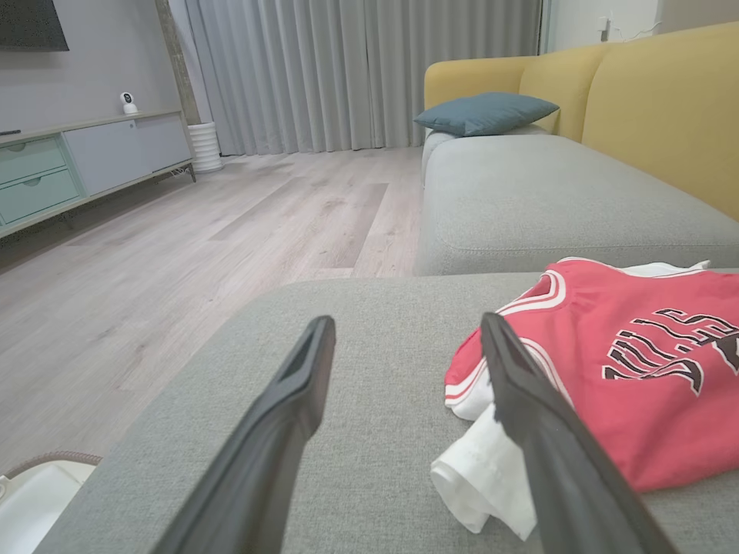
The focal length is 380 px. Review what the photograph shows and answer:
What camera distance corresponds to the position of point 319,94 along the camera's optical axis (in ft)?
11.543

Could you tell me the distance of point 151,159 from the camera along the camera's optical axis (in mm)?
2457

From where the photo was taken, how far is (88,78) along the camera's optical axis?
2453 millimetres

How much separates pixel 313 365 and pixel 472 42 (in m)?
3.761

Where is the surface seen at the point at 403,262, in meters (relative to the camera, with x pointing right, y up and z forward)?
(0.124, 0.050, 1.338)

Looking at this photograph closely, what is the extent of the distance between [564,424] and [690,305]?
0.357 meters

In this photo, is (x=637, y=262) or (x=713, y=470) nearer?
(x=713, y=470)

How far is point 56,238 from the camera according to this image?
2003 millimetres

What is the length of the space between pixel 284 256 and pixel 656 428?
1.397m

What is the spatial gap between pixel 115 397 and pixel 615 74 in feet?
5.497

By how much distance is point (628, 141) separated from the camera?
3.411 ft

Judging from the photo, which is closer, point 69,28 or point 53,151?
point 53,151

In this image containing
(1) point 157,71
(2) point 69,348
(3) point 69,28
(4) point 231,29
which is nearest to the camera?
(2) point 69,348

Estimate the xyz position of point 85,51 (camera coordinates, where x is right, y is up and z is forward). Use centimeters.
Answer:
(-173.7, 138.3, 242.5)

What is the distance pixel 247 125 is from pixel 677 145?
12.045 feet

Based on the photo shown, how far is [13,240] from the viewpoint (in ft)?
6.674

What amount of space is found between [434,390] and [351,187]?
2.182 meters

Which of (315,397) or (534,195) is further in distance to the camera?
(534,195)

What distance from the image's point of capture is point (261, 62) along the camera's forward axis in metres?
3.491

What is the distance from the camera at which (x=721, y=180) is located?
0.666 m

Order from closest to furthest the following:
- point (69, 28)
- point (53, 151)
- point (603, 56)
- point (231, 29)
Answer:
point (603, 56), point (53, 151), point (69, 28), point (231, 29)

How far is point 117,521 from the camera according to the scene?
22.9 cm

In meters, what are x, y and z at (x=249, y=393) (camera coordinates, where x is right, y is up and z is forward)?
(-0.095, -0.094, 0.306)
